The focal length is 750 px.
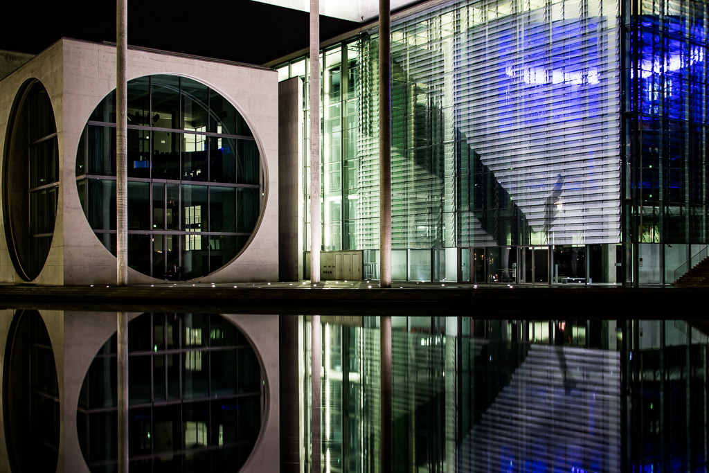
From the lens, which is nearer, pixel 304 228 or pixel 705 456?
pixel 705 456

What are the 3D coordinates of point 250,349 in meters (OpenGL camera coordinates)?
(-1.51, -1.64, -10.85)

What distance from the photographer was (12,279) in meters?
31.4

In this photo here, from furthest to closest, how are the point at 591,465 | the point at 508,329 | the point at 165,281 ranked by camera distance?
1. the point at 165,281
2. the point at 508,329
3. the point at 591,465

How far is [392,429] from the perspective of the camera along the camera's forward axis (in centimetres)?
561

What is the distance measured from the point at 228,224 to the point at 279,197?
190 inches

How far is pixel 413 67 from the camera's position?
98.0ft

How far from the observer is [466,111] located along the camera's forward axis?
91.4 feet

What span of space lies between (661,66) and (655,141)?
2375 mm

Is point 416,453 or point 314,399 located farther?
point 314,399

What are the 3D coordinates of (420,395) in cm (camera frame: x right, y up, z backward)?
(62, -150, -702)

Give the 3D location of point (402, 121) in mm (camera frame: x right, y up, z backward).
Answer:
(1948, 4652, -30188)

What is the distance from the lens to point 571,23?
2472 cm

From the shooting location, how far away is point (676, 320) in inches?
643

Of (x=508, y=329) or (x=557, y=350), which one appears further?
(x=508, y=329)

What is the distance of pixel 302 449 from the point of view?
516 cm

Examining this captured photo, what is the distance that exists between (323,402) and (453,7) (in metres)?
24.2

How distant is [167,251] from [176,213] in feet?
5.21

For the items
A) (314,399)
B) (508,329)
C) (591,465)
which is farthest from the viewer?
(508,329)

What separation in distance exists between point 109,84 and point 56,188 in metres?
4.51

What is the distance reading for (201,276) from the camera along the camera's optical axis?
30.5 meters

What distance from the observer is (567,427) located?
5.62m

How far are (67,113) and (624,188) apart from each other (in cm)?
1979
